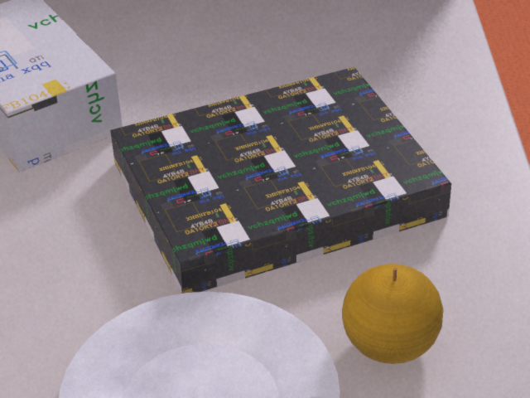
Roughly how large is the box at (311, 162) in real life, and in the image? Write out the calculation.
Physical span ≈ 22.5 cm
Endpoints: (141, 215), (409, 133)
Apparent span = √((409 - 141)² + (215 - 133)²) = 280 px
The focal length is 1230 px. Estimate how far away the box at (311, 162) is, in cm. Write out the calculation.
Distance = focal length × physical span / apparent span = 1230 × 22.5 / 280 = 98.8 cm
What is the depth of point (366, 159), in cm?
96.8
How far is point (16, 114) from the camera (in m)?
0.988
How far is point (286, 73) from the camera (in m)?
1.124
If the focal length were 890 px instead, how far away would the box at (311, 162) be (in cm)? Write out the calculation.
Distance = focal length × physical span / apparent span = 890 × 22.5 / 280 = 71.5 cm
